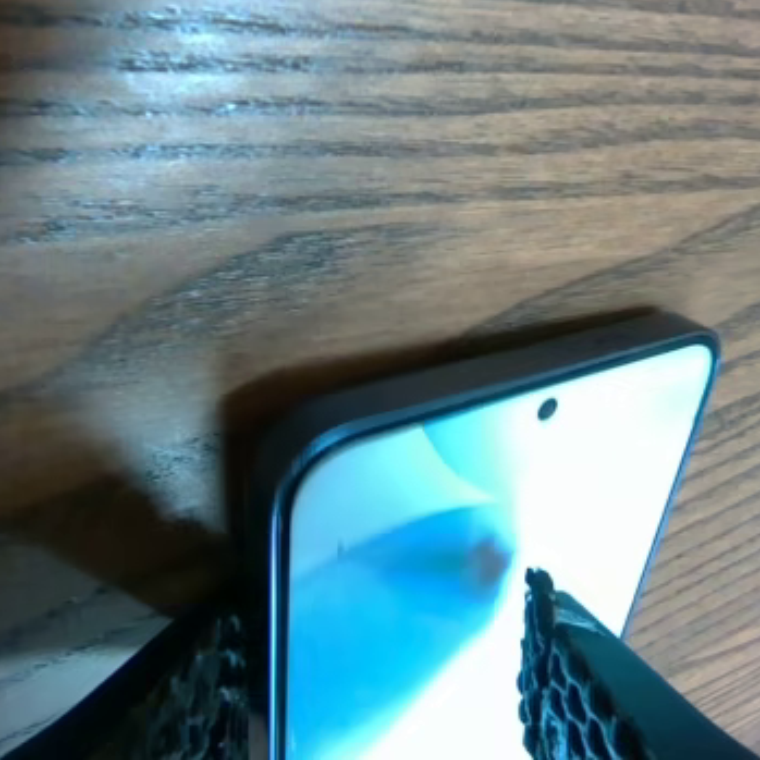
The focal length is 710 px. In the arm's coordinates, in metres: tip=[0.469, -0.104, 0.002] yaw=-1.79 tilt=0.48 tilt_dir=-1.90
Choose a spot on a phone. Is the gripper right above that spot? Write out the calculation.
Phone: pixel (488, 467)
Spot straight below the gripper: (384, 619)
Offset right in the image ≈ 0.015 m
Offset up in the image ≈ 0.021 m
Image right, in the arm's axes = (cos(yaw), sin(yaw)) = (cos(-1.79), sin(-1.79)) = (-0.217, -0.976)
Image up, in the arm's axes = (-sin(yaw), cos(yaw)) = (0.976, -0.217)
Move = offset right × image right + offset up × image up = 0.015 × (-0.217, -0.976) + 0.021 × (0.976, -0.217) = (0.017, -0.019) m
New position = tip + move = (0.469, -0.104) + (0.017, -0.019) = (0.486, -0.123) m
Length of the move = √(0.017² + (-0.019)²) = 0.025 m
Lined up (within 0.02 m)? 0.025 ≥ 0.02, so no
